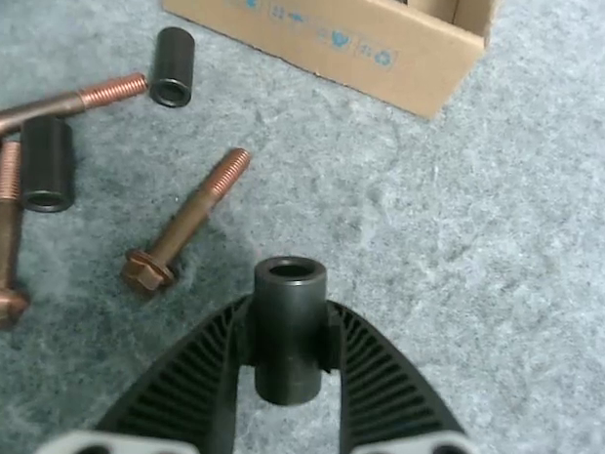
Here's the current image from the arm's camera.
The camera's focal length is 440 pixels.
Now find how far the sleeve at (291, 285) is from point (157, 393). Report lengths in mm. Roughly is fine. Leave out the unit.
41
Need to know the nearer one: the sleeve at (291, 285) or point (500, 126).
sleeve at (291, 285)
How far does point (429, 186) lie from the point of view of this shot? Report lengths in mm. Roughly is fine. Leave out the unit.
212
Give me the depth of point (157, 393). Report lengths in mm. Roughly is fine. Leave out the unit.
88
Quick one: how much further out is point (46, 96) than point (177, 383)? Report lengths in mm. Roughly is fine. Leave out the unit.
102
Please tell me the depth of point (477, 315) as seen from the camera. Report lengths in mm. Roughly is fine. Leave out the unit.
188
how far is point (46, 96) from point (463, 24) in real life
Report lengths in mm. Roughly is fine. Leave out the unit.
210
